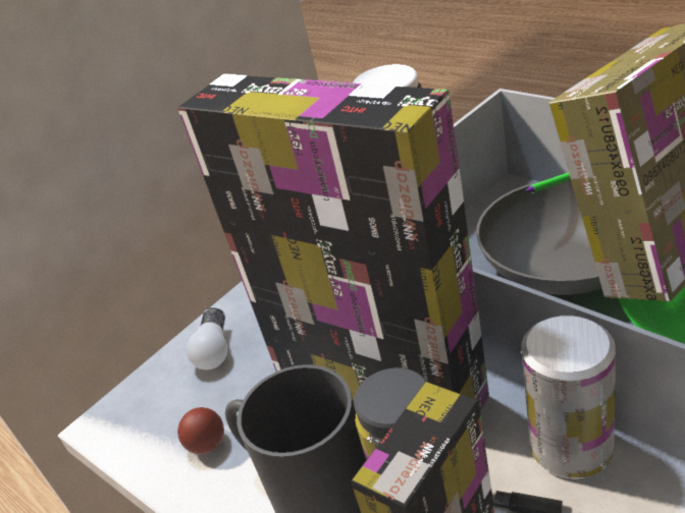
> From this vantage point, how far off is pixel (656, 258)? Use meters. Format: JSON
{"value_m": 0.585}
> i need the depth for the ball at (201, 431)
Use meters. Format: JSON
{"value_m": 0.664}
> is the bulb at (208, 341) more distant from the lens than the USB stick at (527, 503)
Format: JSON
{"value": true}
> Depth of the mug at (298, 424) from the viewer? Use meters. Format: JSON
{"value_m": 0.638}
